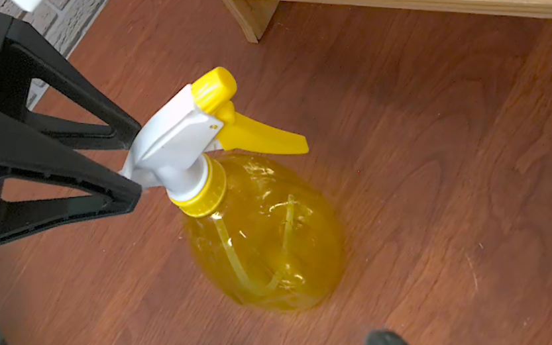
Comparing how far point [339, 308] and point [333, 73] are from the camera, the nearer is point [339, 308].
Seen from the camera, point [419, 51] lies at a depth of 375 millimeters.
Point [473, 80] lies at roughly 350 millimeters from the camera.
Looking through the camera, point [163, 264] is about 395 millimeters away.
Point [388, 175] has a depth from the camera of 347 millimeters.
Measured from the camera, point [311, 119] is 390 millimeters away.
